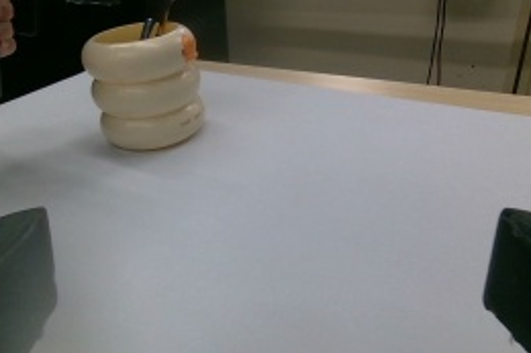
Prompt: Is the breadth of the cream ribbed holder smaller than 2 in? Answer yes or no.
Response: no

Prompt: If I'm looking through this camera, how far away is the cream ribbed holder?
Response: approximately 14.5 in

